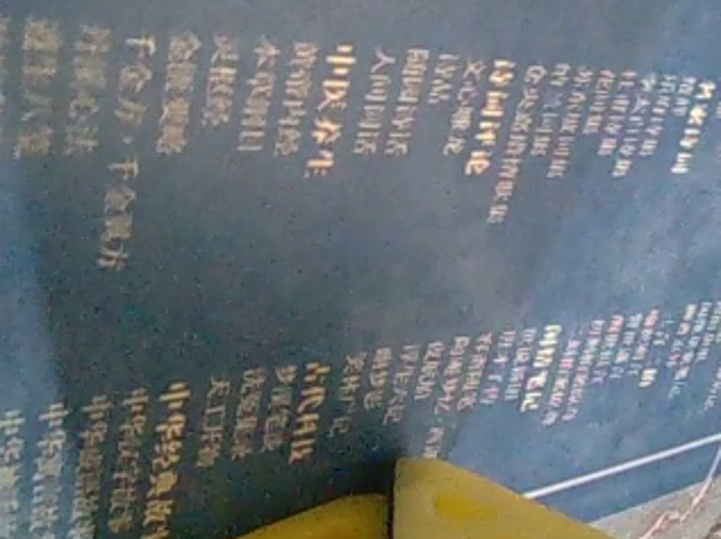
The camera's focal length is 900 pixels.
The direct distance between the point at <324, 17> and the flat dark blue softcover book at pixel <344, 42> works out to 0.3 cm.
The direct distance between the point at <108, 119> and the point at <469, 394> works out to 5.2 cm.
The direct distance between the point at <374, 319> and the point at <699, 401> works out to 6.5 cm.
The direct distance between the point at <42, 390> and the point at <419, 351> works out to 3.7 cm.
